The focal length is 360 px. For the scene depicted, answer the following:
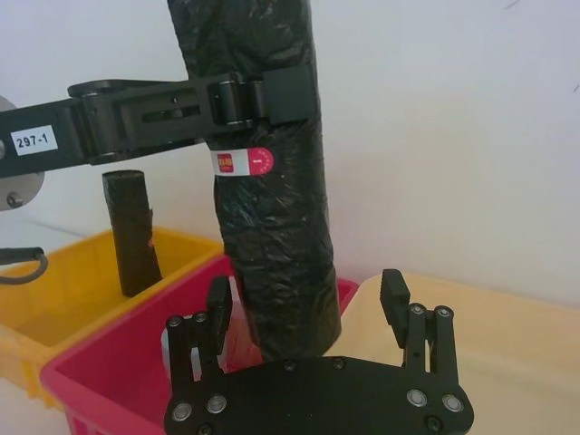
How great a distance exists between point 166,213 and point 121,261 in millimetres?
122

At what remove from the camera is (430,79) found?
348 mm

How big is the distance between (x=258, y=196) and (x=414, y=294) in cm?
30.9

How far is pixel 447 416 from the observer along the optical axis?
0.324 ft

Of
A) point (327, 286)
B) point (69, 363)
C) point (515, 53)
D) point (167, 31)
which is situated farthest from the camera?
point (167, 31)

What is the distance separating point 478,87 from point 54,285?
1.719ft

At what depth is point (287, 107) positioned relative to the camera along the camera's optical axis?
0.126m

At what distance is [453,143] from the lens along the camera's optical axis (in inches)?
14.18

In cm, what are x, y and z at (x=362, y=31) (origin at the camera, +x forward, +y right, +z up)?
(35.8, 7.1, 18.9)

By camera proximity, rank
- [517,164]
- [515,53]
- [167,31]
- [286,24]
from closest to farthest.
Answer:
[286,24] → [515,53] → [517,164] → [167,31]

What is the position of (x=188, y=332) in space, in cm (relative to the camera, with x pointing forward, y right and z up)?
(14.6, -4.2, -4.7)

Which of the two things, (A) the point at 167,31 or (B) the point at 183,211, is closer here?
(A) the point at 167,31

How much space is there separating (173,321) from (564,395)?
0.380m

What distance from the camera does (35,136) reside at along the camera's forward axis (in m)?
0.129

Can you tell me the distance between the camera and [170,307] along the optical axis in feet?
1.189

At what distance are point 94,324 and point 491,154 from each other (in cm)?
40.1

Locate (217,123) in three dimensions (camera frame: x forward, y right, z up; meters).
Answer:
(0.123, -0.026, 0.033)

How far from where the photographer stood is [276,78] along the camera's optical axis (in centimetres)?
12.3

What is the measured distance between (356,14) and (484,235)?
0.263 meters

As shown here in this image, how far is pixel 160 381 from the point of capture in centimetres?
33.5

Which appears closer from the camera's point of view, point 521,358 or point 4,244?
point 521,358

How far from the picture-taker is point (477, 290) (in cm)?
36.9

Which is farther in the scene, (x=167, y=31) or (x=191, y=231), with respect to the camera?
(x=191, y=231)
